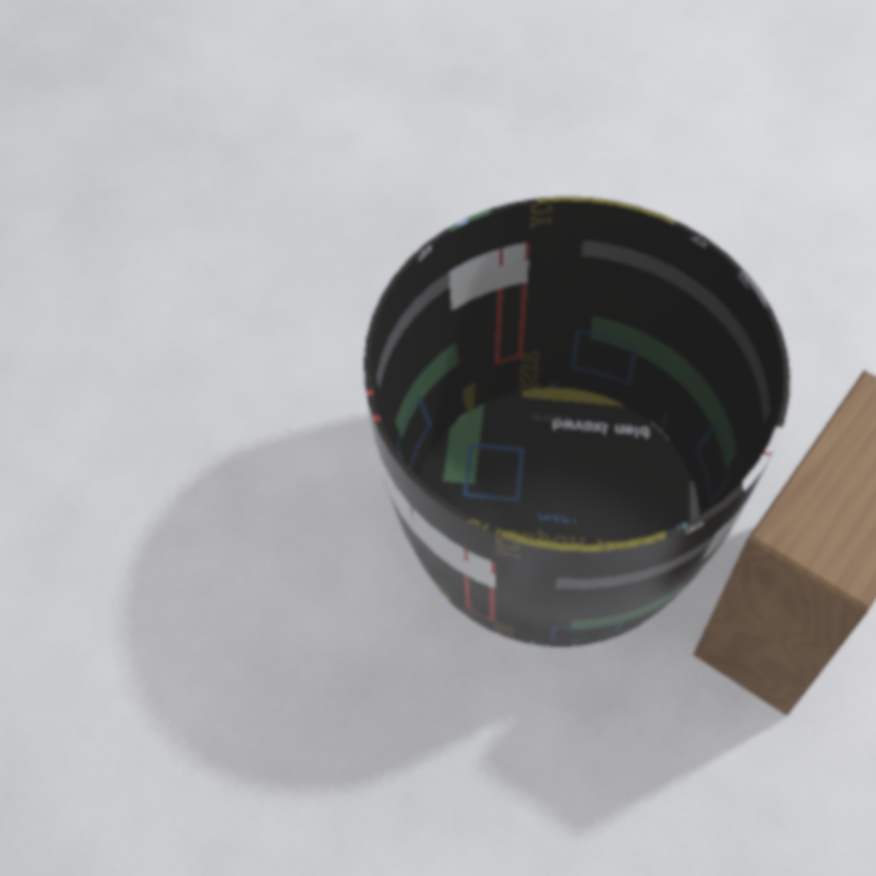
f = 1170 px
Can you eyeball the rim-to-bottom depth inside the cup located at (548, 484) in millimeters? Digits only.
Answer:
65
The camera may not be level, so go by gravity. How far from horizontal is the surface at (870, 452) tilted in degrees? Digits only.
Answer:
0
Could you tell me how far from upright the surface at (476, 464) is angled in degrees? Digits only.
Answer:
90
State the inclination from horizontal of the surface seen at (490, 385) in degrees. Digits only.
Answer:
79
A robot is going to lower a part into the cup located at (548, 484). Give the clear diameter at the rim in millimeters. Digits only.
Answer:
83
